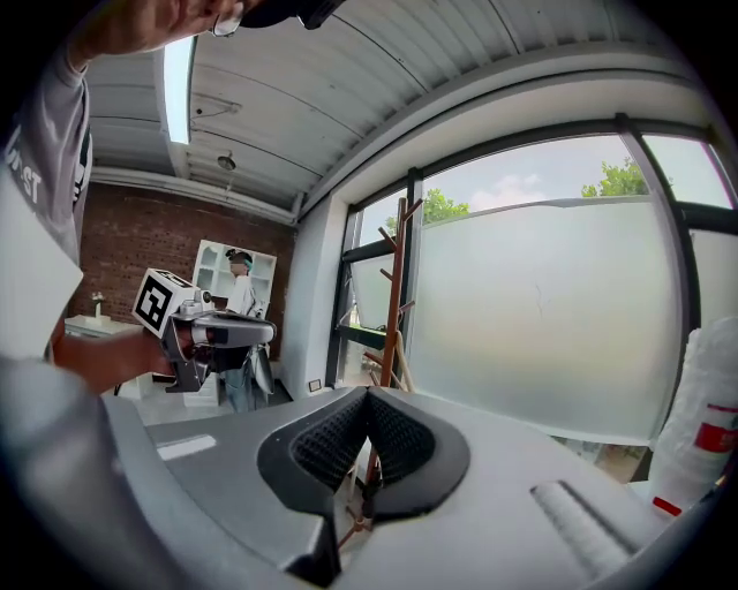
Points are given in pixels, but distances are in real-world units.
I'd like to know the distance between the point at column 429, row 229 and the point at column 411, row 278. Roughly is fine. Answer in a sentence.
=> My estimate is 0.4 m.
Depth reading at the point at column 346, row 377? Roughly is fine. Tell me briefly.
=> Approximately 1.8 m.
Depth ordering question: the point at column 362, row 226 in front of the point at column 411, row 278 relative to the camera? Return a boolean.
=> false
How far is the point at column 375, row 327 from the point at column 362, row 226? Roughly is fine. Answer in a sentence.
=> My estimate is 1.2 m.
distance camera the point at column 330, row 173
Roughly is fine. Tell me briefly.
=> Looks like 1.7 m.
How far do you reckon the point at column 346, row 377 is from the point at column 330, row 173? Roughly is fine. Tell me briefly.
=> Estimated: 2.3 m.
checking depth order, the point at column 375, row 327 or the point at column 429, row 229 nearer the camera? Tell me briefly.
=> The point at column 429, row 229, I think.
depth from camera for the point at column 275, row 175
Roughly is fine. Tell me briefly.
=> Around 1.8 m.
